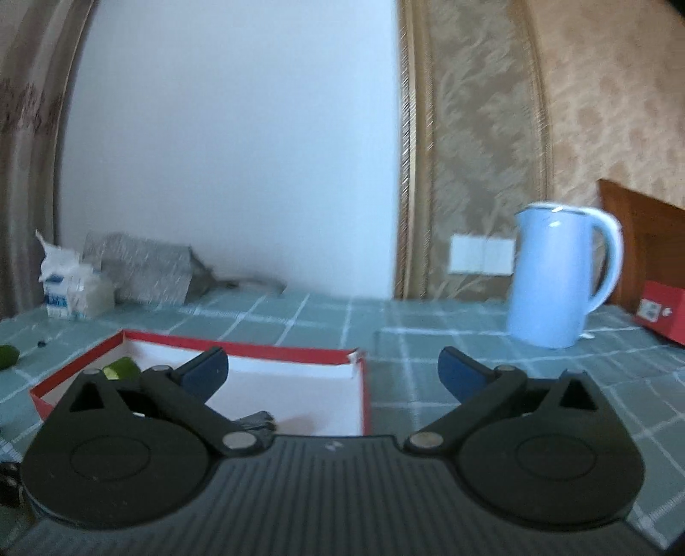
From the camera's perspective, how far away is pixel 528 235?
464mm

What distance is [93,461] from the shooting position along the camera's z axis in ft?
0.129

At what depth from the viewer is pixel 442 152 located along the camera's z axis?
686 mm

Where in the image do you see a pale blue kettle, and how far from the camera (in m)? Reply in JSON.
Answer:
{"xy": [561, 273], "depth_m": 0.418}

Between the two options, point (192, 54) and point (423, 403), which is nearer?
point (423, 403)

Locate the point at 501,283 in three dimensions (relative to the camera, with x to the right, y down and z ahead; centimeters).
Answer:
(42.5, 2.9, 72.5)

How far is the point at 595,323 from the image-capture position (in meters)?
0.495

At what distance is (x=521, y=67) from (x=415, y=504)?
96.8 centimetres

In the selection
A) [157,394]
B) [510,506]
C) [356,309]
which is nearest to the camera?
[510,506]

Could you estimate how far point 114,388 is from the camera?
0.068 m

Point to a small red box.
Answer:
(661, 310)

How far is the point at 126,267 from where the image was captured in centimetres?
55.7

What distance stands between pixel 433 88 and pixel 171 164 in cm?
75.7

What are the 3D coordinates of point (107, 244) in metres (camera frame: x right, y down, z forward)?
(-0.480, -0.058, 0.557)

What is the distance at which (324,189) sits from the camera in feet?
2.667

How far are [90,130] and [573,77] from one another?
1649mm

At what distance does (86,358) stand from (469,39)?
1.026 metres

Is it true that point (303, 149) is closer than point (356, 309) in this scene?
No

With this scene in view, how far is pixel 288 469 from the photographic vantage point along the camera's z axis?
0.048 metres
